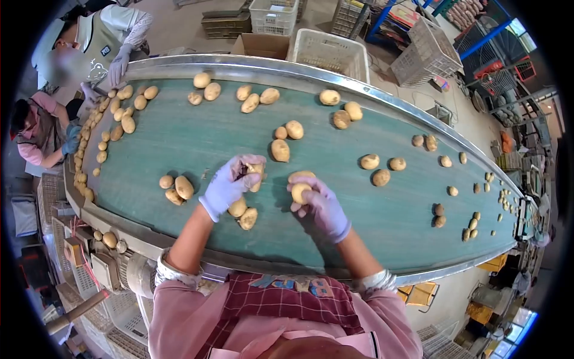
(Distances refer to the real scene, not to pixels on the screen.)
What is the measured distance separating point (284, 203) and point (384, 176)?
11.37 inches

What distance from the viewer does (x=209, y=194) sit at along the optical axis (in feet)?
1.042

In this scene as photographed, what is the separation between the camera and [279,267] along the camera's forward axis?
0.437 m

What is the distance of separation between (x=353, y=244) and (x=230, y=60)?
1.828 feet

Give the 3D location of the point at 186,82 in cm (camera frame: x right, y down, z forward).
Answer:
(-31.0, -29.9, 44.8)

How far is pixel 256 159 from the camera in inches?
13.51

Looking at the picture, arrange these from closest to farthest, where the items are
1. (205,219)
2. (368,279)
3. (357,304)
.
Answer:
1. (357,304)
2. (205,219)
3. (368,279)

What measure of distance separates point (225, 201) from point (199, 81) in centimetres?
35.1

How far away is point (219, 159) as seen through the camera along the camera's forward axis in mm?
448

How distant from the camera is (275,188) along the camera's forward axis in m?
0.462

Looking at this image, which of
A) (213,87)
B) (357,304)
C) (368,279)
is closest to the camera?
(357,304)

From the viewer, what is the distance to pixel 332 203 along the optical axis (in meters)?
0.369

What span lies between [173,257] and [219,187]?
0.175 metres

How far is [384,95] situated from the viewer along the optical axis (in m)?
0.467

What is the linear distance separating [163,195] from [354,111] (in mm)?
576

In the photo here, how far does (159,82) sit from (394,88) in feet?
7.264

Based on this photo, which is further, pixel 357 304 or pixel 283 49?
pixel 283 49

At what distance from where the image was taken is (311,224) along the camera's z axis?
0.454 m

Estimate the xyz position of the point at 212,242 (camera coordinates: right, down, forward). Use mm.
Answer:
(-194, 161, 429)

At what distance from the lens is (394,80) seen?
1.689m

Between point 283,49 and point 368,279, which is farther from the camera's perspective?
point 283,49

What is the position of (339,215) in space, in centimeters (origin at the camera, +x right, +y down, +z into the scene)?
(10.6, 7.3, 36.5)

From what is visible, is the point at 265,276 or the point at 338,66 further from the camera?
the point at 338,66
